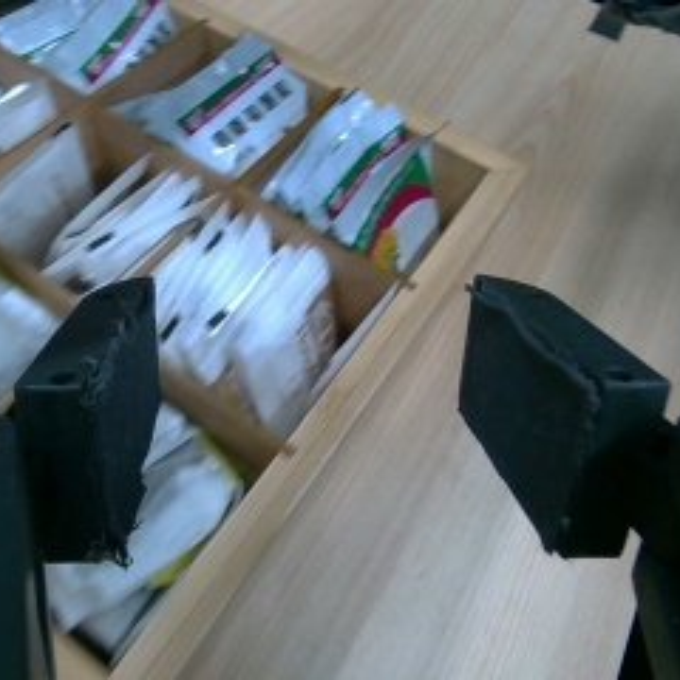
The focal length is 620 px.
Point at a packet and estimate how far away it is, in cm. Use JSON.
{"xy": [228, 111], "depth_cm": 23.6}
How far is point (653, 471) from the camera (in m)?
0.075
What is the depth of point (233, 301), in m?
0.193
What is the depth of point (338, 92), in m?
0.245
